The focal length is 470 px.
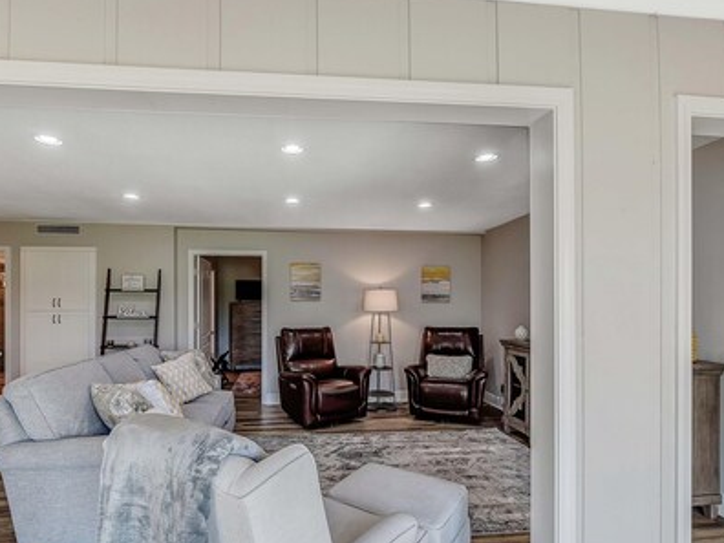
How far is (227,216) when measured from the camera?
5320 millimetres

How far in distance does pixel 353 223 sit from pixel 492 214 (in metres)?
1.60

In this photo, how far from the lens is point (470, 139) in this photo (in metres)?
2.99

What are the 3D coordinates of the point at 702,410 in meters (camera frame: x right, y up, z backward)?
(2.06, -0.85, -2.89)

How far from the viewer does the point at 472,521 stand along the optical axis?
108 inches

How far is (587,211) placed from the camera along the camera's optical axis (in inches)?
64.7

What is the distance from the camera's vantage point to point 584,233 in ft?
5.35

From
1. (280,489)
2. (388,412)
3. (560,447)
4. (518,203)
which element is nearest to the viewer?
(280,489)

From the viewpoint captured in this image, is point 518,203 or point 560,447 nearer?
point 560,447

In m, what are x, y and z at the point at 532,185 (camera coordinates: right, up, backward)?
(0.61, 0.30, -1.75)

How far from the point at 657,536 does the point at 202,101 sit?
82.9 inches

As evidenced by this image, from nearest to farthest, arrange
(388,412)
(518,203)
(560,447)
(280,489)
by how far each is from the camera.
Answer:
(280,489)
(560,447)
(518,203)
(388,412)

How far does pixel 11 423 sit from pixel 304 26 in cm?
242

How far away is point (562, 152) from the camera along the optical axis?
5.36 feet

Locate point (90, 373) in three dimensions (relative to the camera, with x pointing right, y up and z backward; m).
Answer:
(-1.76, -0.67, -2.90)

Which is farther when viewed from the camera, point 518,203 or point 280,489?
point 518,203

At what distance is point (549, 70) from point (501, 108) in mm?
212

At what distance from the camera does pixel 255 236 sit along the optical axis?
6.14 meters

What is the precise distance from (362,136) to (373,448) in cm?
274

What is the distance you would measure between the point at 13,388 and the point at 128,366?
51.9 inches

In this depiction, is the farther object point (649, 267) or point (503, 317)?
point (503, 317)

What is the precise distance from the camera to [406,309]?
6.50 metres

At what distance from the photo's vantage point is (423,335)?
6128 millimetres
